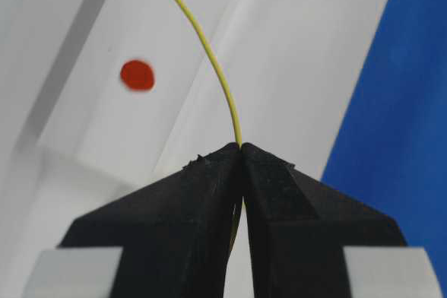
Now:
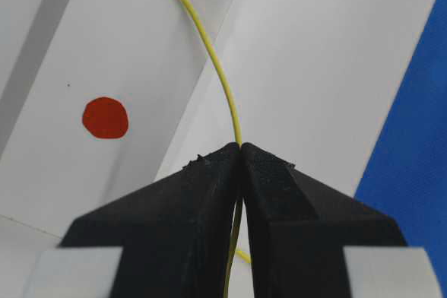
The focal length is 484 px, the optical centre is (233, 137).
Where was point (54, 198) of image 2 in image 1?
[96, 136]
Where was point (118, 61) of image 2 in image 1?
[147, 33]
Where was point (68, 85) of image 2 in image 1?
[109, 50]
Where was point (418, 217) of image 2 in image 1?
[382, 172]
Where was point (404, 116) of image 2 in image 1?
[367, 91]
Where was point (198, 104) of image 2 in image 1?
[205, 73]
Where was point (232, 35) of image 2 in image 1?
[232, 20]
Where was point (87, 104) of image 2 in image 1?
[124, 65]
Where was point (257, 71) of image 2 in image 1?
[251, 49]
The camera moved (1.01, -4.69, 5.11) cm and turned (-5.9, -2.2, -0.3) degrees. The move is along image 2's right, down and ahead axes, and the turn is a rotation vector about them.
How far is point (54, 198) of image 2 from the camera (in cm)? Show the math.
Match in image 1: (96, 136)
Lens distortion: small
Corrected for the turn = (96, 136) rotated by (5.9, 2.2, 0.3) degrees = (115, 86)
Disparity in y = 86 - 198 = -112 px
Pixels from centre = 86 - 137 = -51 px
Depth = (focal length × move down - pixels from centre × move ahead) / disparity = (484 × (-4.69) - (-51) × 5.11) / (-112) = (-2269.96 - (-260.61)) / (-112) = -2009.35 / (-112) = 17.9 cm
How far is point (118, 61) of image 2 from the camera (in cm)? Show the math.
Match in image 1: (147, 33)
Lens distortion: small
Corrected for the turn = (147, 33) rotated by (5.9, 2.2, 0.3) degrees = (165, -20)
Disparity in y = -20 - 61 = -81 px
Pixels from centre = -20 - 137 = -157 px
Depth = (focal length × move down - pixels from centre × move ahead) / disparity = (484 × (-4.69) - (-157) × 5.11) / (-81) = (-2269.96 - (-802.27)) / (-81) = -1467.69 / (-81) = 18.1 cm
